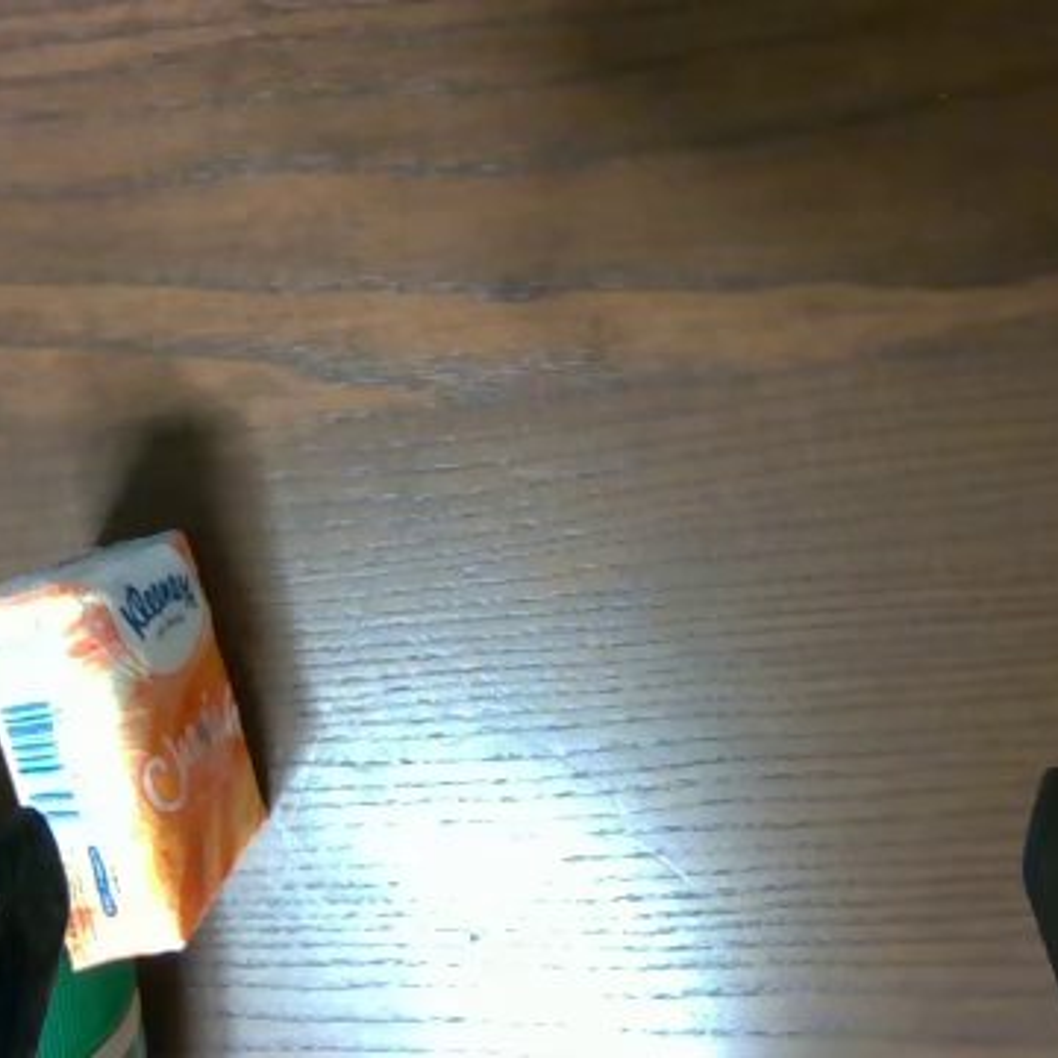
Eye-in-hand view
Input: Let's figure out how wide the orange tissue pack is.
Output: 4.7 centimeters.
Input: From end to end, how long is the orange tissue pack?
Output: 7.4 centimeters.
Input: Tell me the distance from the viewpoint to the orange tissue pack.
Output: 17.3 centimeters.
